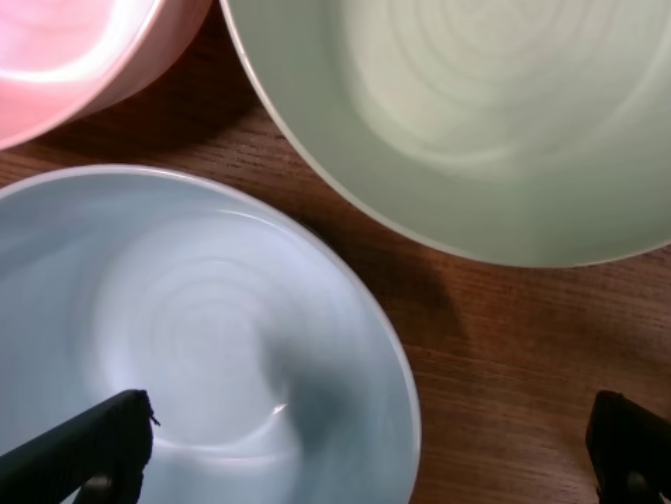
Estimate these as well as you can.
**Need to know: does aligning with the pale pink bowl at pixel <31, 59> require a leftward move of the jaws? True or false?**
True.

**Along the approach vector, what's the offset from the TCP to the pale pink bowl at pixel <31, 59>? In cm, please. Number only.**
6.6

